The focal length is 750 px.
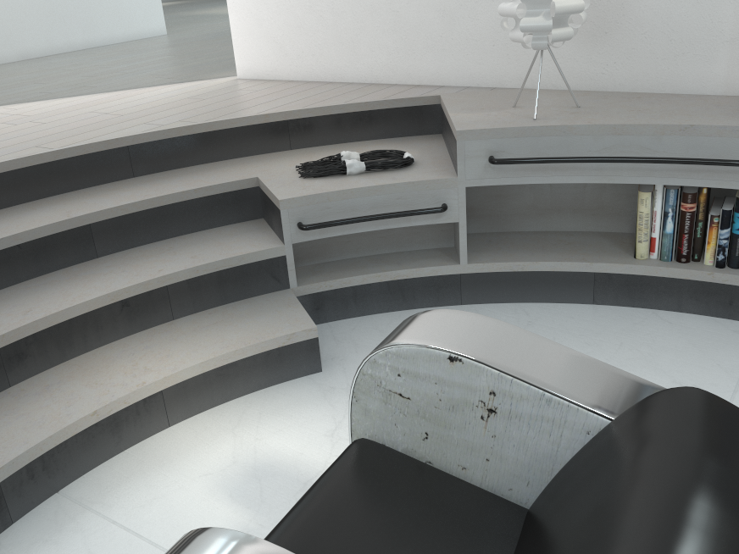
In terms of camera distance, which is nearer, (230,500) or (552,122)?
(230,500)

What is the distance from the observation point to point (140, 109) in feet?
11.7

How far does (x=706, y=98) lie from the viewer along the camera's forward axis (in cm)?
284

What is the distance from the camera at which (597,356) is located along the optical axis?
253 centimetres

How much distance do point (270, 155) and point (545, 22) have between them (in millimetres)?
1279

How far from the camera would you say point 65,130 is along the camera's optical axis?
322 centimetres

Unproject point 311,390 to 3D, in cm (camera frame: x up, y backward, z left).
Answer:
(-37, -246, 19)

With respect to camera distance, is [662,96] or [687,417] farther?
[662,96]

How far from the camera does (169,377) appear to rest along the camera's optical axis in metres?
2.28

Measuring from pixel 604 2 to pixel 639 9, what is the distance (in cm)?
14

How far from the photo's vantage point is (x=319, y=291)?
9.33 feet

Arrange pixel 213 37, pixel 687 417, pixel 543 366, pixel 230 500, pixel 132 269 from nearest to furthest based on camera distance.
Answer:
1. pixel 687 417
2. pixel 543 366
3. pixel 230 500
4. pixel 132 269
5. pixel 213 37

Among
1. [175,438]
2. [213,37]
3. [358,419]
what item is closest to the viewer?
[358,419]

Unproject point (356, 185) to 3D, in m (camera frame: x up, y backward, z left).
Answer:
(0.33, -2.75, 0.05)

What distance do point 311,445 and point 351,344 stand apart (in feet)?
1.98

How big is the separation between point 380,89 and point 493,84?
1.77 feet

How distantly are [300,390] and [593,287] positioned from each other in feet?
3.89

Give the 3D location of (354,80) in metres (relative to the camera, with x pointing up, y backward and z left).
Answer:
(0.99, -3.78, 0.08)

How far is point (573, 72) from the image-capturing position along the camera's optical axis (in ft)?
10.3

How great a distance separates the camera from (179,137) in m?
3.12

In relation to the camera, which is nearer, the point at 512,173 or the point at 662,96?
the point at 512,173

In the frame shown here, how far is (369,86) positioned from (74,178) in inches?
57.3

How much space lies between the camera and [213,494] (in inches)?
79.7
